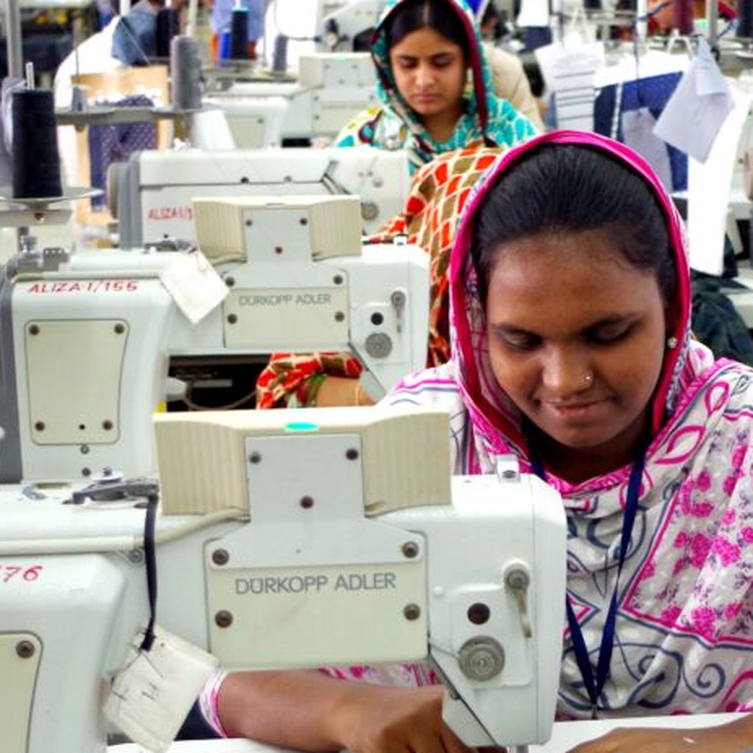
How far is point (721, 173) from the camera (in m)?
3.25
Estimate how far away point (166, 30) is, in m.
5.35
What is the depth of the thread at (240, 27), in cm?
728.5
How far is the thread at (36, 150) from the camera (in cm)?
277.9
